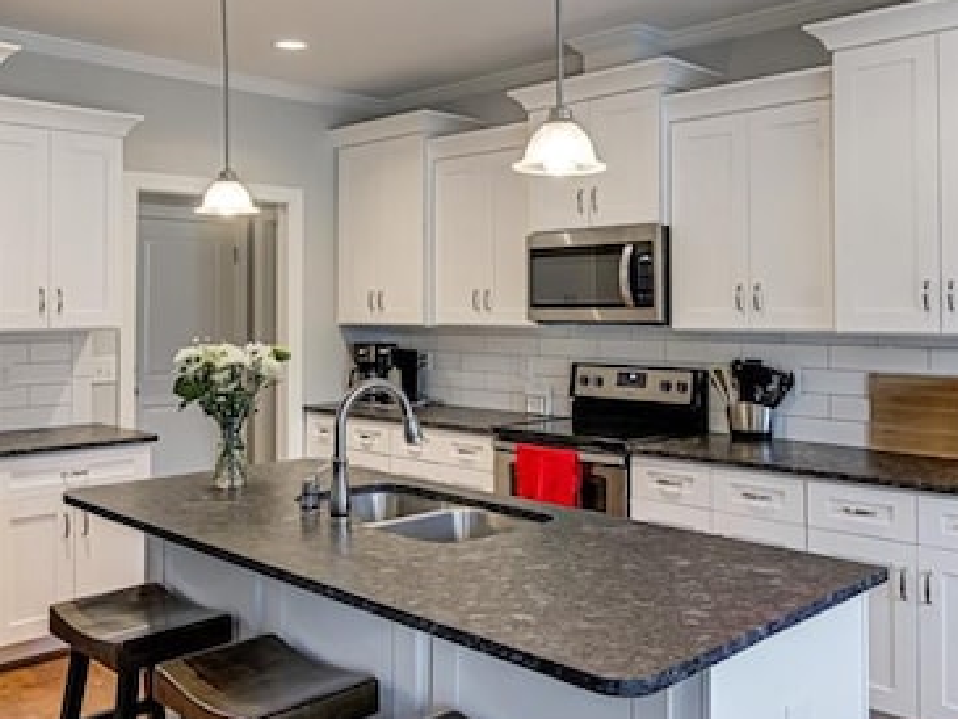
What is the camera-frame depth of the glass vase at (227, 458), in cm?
308.7
